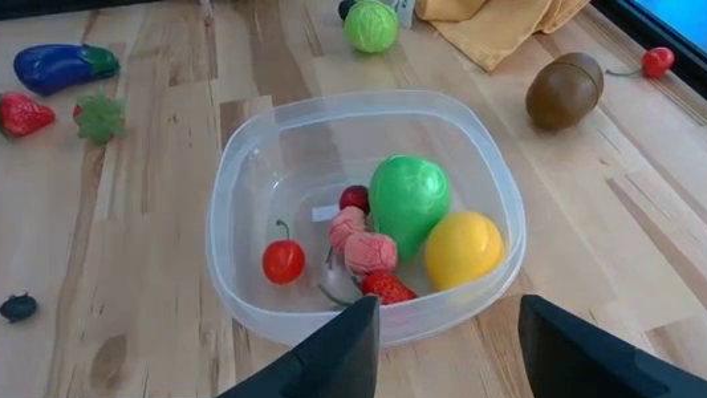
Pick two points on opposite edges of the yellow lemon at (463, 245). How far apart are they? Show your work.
Actual size ~ 4.3 cm
Opposite edges: (424, 259), (499, 234)
Apparent size = sqrt((499 - 424)**2 + (259 - 234)**2) = 79 px
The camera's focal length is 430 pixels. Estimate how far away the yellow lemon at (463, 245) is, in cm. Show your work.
Distance = focal length * actual size / apparent size = 430 * 4.3 / 79 = 23.4 cm
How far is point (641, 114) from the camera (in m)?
0.367
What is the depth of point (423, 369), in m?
0.230
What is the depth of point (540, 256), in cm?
27.6
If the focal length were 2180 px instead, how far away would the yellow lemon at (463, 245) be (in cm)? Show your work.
Distance = focal length * actual size / apparent size = 2180 * 4.3 / 79 = 118.7 cm
